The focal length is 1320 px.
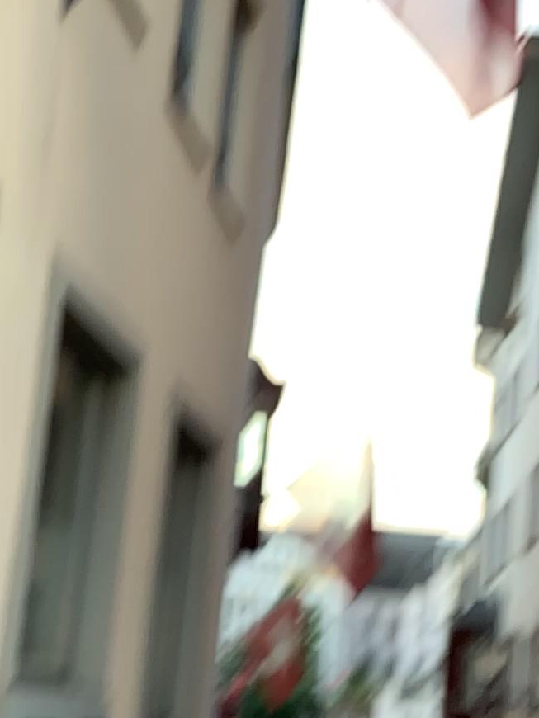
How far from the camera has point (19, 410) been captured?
474 cm

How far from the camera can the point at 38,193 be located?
16.1 ft

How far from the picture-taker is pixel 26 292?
4759mm

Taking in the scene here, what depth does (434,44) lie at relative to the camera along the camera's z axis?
493cm
